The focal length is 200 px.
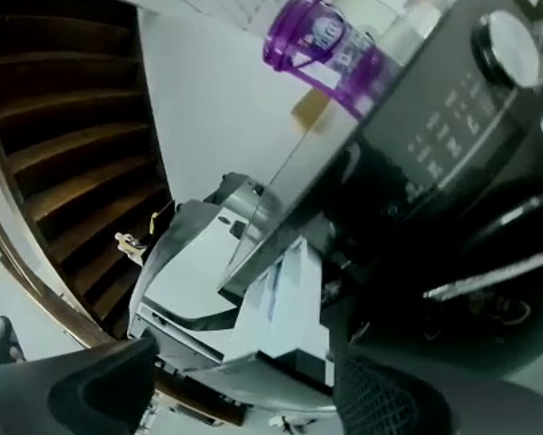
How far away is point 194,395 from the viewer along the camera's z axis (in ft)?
3.55

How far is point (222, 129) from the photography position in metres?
1.55

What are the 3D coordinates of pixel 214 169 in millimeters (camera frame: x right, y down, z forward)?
(-479, -422, 1692)

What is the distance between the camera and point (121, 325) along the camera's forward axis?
1231 millimetres

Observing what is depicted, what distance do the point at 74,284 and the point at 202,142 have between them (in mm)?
1424

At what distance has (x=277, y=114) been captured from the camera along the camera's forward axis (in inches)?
57.97

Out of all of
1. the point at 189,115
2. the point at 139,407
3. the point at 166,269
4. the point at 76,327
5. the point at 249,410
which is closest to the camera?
the point at 139,407

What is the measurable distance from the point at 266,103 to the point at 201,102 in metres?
0.51

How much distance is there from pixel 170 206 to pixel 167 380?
130.8cm

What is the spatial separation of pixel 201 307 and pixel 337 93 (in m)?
0.65

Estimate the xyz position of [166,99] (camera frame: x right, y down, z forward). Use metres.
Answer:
(-0.833, -1.008, 1.461)

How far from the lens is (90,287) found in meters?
0.98

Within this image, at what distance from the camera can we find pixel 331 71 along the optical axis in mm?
321

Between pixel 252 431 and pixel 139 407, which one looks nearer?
pixel 139 407

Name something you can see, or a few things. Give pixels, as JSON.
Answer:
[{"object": "control panel", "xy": [460, 114]}, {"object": "purple cup", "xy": [331, 42]}]

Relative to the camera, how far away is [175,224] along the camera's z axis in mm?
633

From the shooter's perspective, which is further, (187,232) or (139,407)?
(187,232)

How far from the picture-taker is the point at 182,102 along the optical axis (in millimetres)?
1471
